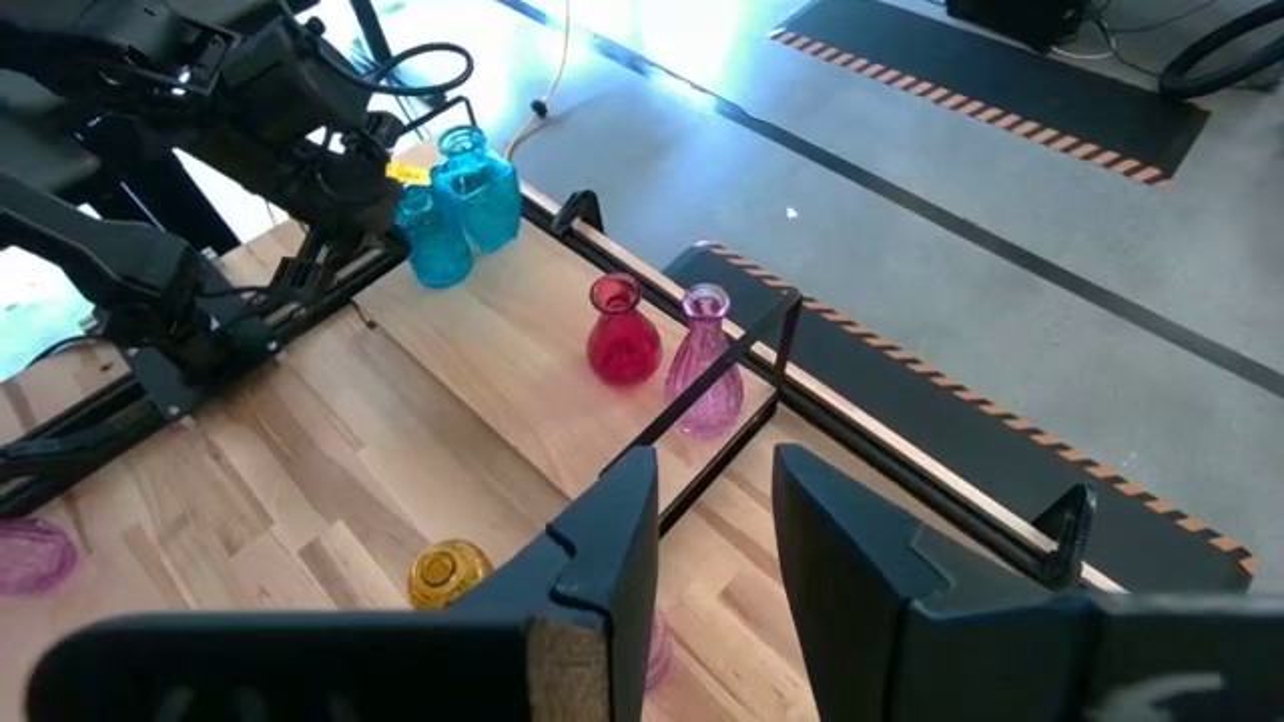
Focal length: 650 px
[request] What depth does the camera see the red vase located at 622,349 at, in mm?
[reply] The depth is 566 millimeters.
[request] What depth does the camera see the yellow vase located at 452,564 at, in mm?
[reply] The depth is 463 millimeters.
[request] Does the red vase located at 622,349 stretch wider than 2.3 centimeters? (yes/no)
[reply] yes
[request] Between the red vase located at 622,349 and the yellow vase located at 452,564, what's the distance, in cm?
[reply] Looks like 21.9 centimeters.
